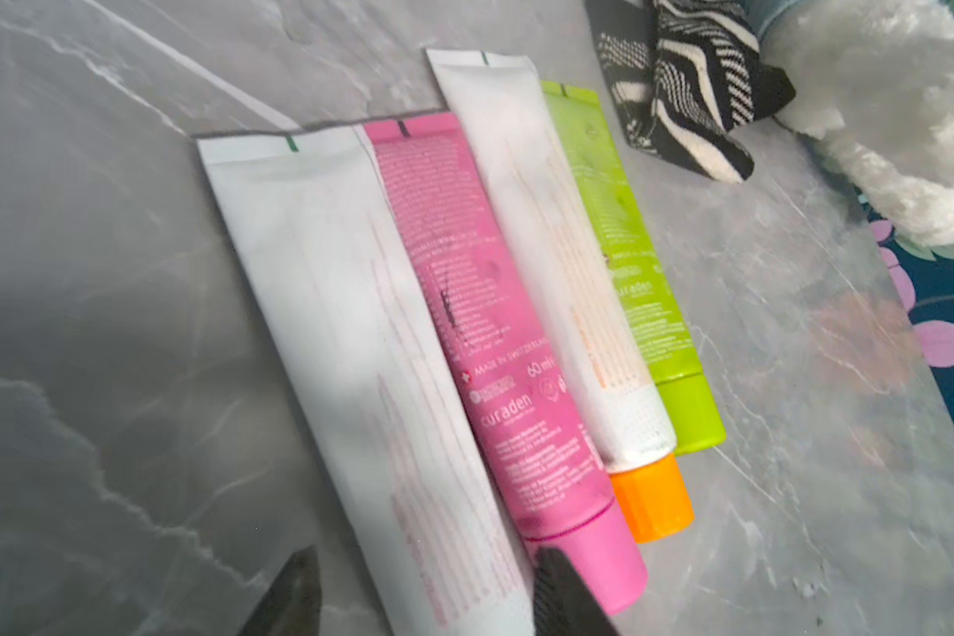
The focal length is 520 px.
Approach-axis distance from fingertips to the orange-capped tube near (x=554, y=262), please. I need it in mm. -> 93 mm.
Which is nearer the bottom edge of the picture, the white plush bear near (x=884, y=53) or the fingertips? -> The fingertips.
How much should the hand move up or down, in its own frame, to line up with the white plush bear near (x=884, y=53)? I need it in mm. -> 63 mm up.
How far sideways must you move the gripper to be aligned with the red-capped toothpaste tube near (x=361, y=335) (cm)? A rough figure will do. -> 2 cm left.
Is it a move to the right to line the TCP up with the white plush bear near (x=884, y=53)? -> Yes.
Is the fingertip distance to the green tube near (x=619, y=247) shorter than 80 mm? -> No.
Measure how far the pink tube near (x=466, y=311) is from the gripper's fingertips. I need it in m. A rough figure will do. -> 0.07 m.
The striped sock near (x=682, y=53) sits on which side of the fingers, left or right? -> Right.
